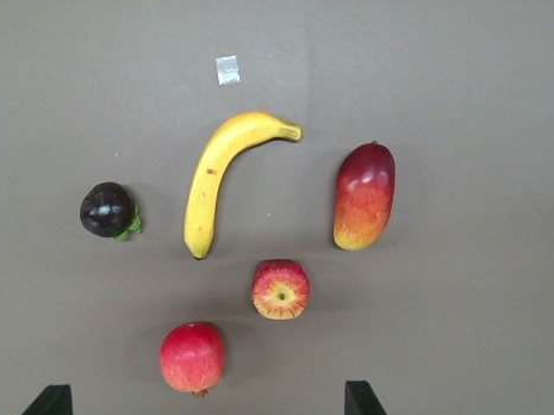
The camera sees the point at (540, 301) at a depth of 58.5 cm.
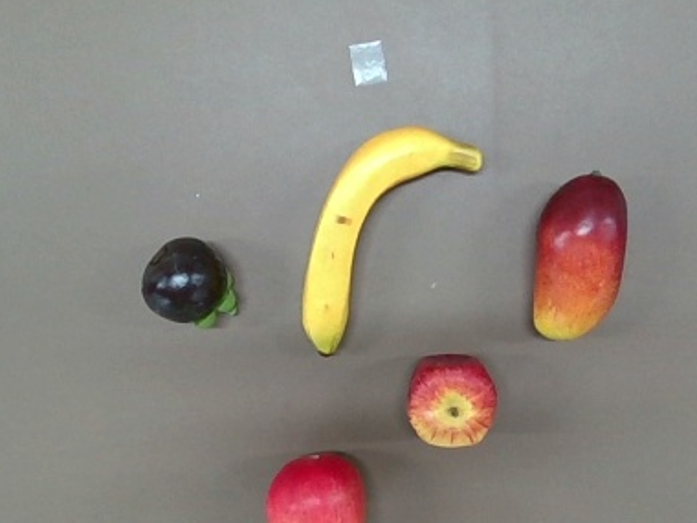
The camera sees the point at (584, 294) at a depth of 48.8 cm.
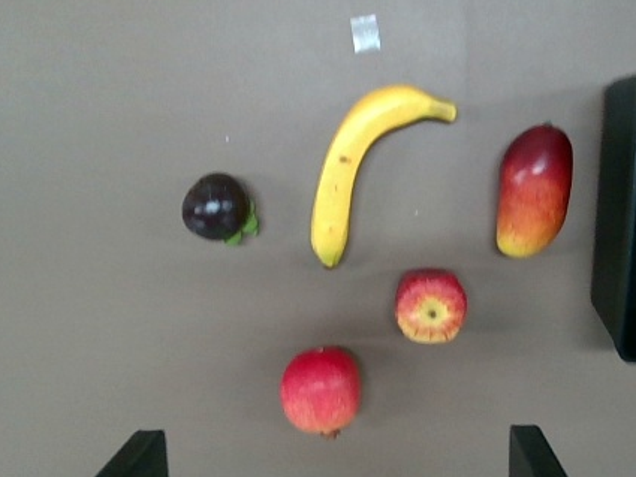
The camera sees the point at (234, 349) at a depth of 60.6 cm.
